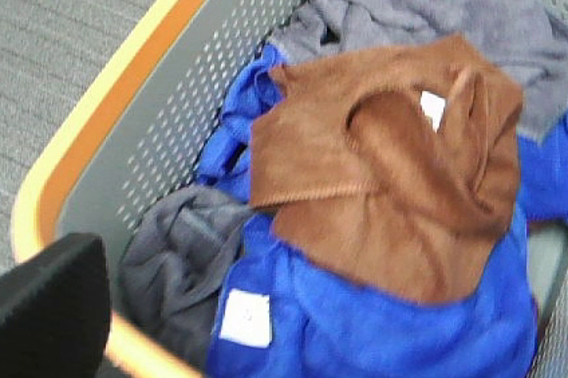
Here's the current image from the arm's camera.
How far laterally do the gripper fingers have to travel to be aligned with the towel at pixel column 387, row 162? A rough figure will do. right 2 centimetres
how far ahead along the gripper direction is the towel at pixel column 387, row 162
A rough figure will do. 24 centimetres
